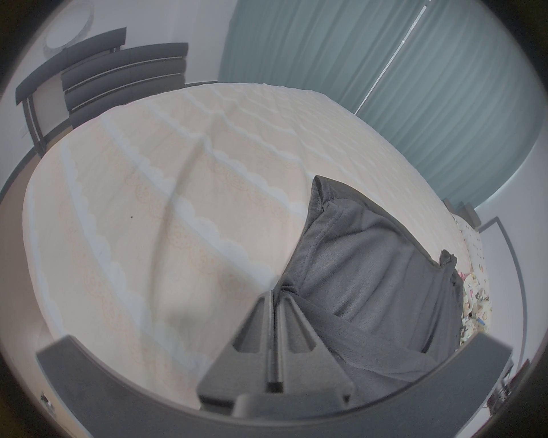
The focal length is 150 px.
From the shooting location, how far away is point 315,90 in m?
1.073

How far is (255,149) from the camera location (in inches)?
7.49

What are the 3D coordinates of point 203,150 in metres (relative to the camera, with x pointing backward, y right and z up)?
(-0.157, -0.083, 0.082)

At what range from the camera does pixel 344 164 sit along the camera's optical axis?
26.0cm

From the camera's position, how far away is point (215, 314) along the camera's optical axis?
0.084 metres

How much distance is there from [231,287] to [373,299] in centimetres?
14.6

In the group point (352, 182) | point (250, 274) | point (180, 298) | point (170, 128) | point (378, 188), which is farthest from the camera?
point (378, 188)

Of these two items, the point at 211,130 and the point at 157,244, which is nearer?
the point at 157,244

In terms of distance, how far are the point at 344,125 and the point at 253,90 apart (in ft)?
1.174

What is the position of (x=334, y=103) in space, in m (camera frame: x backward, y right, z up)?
(-0.782, 0.405, 0.770)

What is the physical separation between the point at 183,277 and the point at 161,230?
0.132 ft

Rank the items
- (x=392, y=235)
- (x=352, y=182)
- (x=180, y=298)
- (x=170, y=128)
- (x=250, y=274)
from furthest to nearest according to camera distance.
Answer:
1. (x=352, y=182)
2. (x=392, y=235)
3. (x=170, y=128)
4. (x=250, y=274)
5. (x=180, y=298)

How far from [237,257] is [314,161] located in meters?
0.190

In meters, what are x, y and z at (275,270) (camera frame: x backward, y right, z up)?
(-0.115, 0.002, -0.041)

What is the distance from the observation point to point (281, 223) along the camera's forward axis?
0.460 feet

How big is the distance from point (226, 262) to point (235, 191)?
70 mm

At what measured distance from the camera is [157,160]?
0.127 m

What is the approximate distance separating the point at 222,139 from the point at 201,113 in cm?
8.8

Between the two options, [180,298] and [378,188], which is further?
[378,188]

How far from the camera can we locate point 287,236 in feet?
0.442

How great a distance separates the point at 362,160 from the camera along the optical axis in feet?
1.039

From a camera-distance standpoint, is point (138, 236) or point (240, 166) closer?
point (138, 236)

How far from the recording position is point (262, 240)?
125 mm
